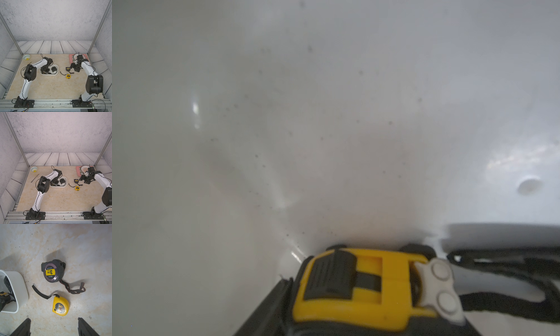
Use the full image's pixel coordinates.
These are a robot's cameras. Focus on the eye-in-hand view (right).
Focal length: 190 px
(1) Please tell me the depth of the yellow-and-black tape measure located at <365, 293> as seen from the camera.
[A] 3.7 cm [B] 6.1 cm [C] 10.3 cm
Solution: [B]
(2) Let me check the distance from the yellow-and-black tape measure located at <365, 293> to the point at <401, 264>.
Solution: 1.7 cm
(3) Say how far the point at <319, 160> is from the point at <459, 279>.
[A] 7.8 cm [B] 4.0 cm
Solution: [A]
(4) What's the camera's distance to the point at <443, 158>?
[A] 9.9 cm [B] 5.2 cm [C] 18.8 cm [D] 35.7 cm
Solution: [B]
